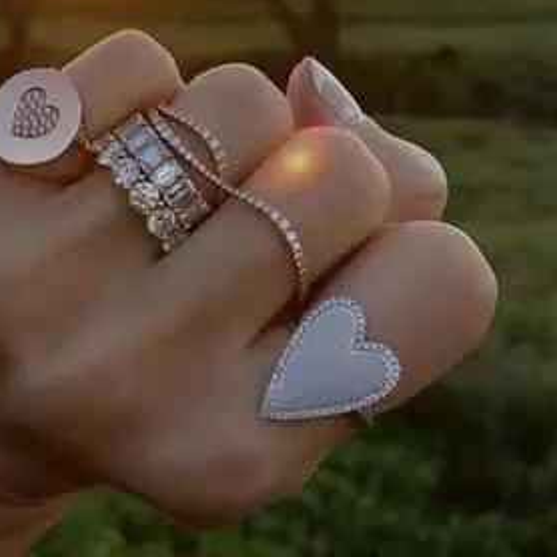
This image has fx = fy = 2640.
depth of the heart-shaped ring at x=329, y=365
Tell me briefly. 37 centimeters.
The heart-shaped ring at x=329, y=365 — how wide is it in reality? Tell me briefly. Somewhere near 2 centimeters.
What's the z-distance of the heart signet ring at x=33, y=117 from the camera? Tell me briefly. Approximately 39 centimeters.
